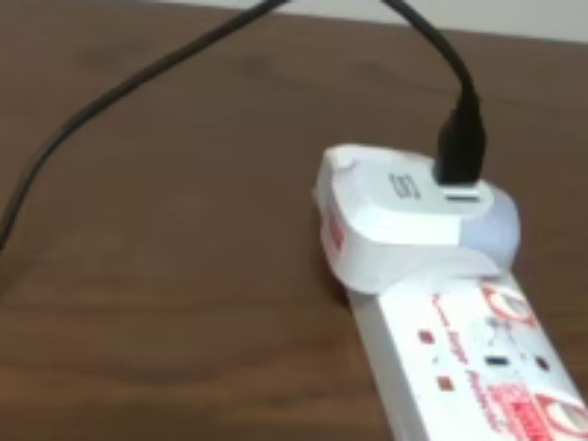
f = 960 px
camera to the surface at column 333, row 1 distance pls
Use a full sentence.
In this image, the depth of the surface at column 333, row 1 is roughly 63.2 cm.
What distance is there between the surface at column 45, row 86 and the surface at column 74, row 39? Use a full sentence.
A string stretched from the surface at column 45, row 86 to the surface at column 74, row 39 would measure 6.2 cm.
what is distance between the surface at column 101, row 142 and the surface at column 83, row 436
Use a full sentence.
The surface at column 83, row 436 lies at a distance from the surface at column 101, row 142 of about 18.3 cm.
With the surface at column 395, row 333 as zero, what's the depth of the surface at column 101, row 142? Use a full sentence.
The surface at column 101, row 142 sits deeper in the scene than the surface at column 395, row 333, by 11.2 cm.
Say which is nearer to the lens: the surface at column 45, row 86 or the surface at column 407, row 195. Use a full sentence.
Comparing the surface at column 45, row 86 and the surface at column 407, row 195, the smaller distance from the camera belongs to the surface at column 407, row 195.
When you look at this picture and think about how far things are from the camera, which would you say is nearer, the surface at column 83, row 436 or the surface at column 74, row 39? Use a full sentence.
Between the surface at column 83, row 436 and the surface at column 74, row 39, the one that comes first in depth is the surface at column 83, row 436.
